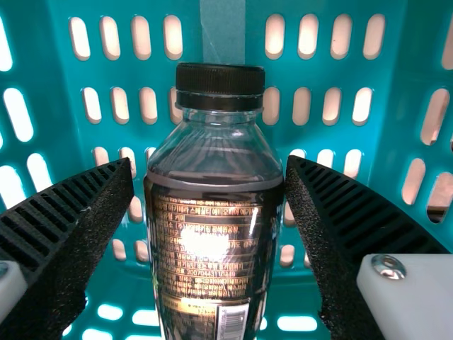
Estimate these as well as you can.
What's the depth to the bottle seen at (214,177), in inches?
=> Looks like 4.1 in.
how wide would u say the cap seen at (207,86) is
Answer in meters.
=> I'd put it at 0.017 m.
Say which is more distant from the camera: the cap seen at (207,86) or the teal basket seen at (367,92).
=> My answer is the teal basket.
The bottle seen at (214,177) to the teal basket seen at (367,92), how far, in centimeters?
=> They're about 11.0 cm apart.
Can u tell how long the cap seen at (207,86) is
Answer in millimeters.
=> Maybe 36 mm.
